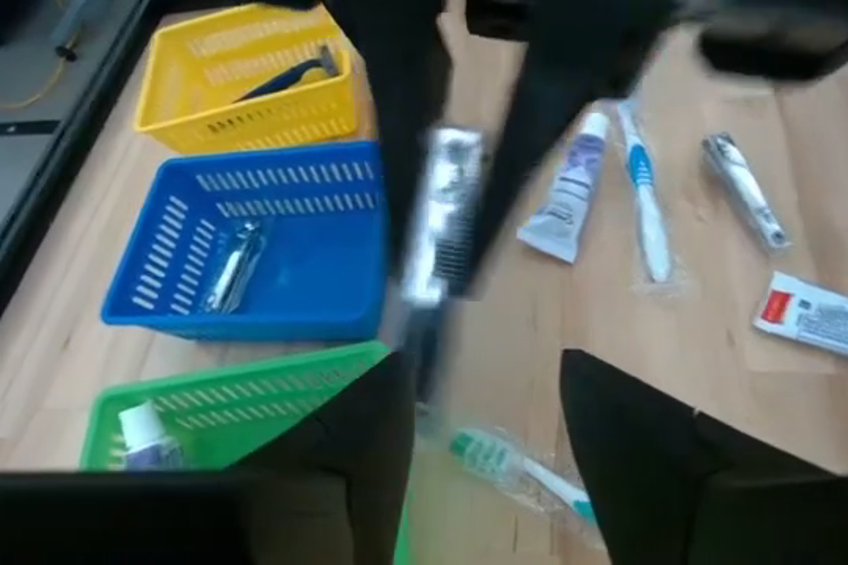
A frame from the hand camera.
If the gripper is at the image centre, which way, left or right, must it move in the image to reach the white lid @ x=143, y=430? left
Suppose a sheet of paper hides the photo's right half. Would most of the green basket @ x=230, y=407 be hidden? no
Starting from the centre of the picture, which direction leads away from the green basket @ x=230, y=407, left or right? right
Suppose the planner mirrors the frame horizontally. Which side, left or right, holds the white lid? right
